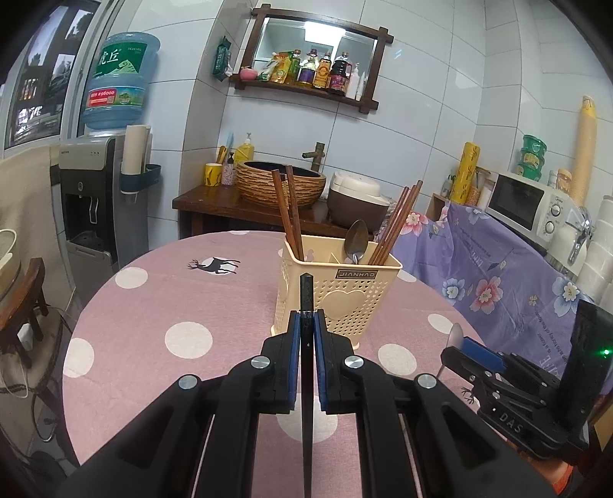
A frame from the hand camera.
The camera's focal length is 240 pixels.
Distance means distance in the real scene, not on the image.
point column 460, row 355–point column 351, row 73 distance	123 cm
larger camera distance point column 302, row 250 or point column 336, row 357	Point column 302, row 250
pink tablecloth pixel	column 153, row 307
